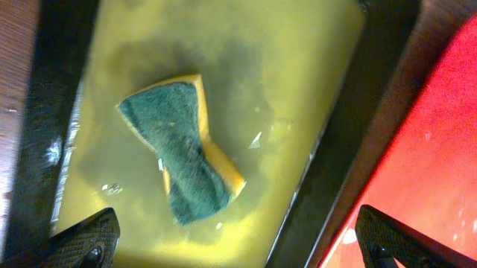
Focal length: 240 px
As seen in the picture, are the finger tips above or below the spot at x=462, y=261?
Above.
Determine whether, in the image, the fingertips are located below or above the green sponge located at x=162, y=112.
Below.
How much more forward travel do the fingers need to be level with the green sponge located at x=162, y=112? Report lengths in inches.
2.5 in.
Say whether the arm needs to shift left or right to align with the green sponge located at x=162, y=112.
Left.
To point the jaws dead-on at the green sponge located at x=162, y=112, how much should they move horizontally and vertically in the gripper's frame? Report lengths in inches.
Left 1.8 in, then up 0.8 in.
